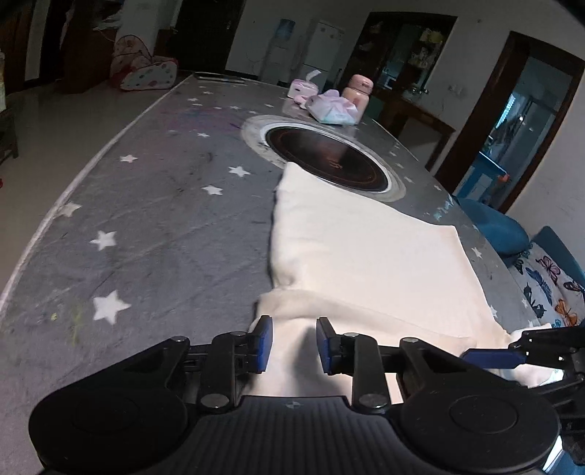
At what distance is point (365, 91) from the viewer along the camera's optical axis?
0.657 meters

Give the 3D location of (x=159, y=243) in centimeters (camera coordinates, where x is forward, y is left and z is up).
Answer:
(19.9, 10.8, 1.0)

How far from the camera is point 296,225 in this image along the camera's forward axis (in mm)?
258

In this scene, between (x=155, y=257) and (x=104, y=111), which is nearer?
(x=155, y=257)

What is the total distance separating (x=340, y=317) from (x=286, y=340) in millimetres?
45

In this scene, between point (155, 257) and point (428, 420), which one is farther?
point (155, 257)

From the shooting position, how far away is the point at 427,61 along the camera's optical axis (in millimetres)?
2367

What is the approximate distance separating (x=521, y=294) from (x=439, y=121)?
2.270 m

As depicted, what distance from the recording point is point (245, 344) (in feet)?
0.338

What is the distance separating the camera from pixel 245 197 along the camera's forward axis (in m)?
0.281

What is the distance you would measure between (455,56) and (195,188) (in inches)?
124.07

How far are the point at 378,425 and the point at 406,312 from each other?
0.196m

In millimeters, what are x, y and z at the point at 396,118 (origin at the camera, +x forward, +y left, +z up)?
(2729, -1196, 1619)

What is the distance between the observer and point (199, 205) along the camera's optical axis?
247mm

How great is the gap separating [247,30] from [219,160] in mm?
4679

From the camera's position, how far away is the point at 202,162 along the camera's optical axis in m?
0.308

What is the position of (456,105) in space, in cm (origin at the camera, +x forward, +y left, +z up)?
(199.5, -158.1, 148.1)

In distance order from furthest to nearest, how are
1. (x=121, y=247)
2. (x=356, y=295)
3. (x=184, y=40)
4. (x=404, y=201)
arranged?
(x=184, y=40) > (x=404, y=201) > (x=356, y=295) > (x=121, y=247)

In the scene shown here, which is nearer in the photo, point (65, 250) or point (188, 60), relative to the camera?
point (65, 250)

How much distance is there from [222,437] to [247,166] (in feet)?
1.068

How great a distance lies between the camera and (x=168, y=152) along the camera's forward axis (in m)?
0.301

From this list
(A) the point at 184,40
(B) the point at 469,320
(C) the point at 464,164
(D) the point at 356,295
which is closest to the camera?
(D) the point at 356,295

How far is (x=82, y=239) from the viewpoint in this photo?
171 mm
